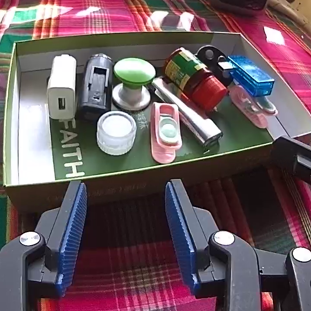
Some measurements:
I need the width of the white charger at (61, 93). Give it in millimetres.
That'd be about 20 mm.
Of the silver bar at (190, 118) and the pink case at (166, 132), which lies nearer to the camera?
It looks like the pink case is nearer.
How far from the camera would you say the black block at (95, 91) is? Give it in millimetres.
About 205 mm.
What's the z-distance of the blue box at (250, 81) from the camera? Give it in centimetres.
It's 21.7 cm away.
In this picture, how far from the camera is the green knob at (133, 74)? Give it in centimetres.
20.8 cm or so.
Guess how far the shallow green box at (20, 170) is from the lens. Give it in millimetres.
Roughly 172 mm from the viewpoint.
